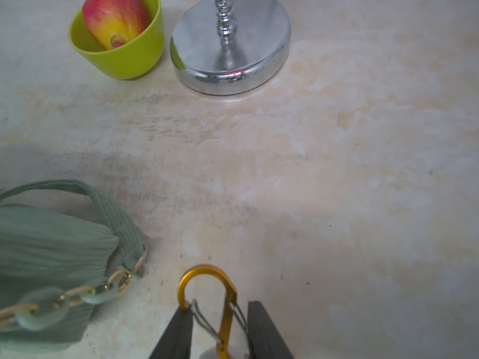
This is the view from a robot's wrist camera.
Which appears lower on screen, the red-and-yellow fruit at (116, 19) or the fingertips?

The fingertips are lower in the camera image.

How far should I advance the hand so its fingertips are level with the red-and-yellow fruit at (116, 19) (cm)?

About 20cm.

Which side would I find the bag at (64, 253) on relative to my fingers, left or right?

Left, no doubt.

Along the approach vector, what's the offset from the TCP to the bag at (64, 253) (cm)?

Something like 4cm.

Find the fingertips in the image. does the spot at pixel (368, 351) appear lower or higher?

The spot at pixel (368, 351) is lower in the image.

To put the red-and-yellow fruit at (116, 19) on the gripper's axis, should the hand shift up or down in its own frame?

For pointing at the red-and-yellow fruit at (116, 19), the required vertical shift in the gripper frame is up.

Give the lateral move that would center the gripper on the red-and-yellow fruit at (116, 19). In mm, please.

For the red-and-yellow fruit at (116, 19): 110mm to the left.

